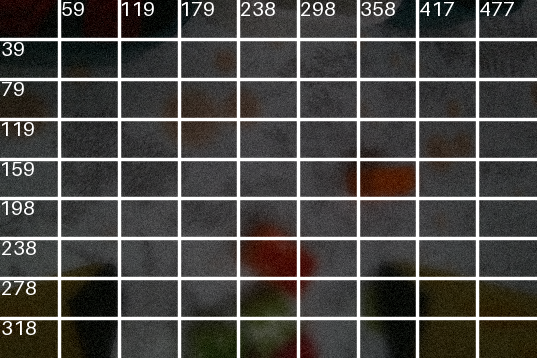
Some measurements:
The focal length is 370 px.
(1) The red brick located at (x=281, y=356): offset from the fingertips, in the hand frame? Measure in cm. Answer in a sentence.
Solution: That's 2.5cm right, 16.5cm down and 9.0cm forward.
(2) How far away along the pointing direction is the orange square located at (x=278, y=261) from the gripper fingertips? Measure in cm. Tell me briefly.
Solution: Estimated 12.3cm.
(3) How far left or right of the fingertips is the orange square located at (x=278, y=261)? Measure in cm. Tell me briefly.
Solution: 2.4cm right, approximately.
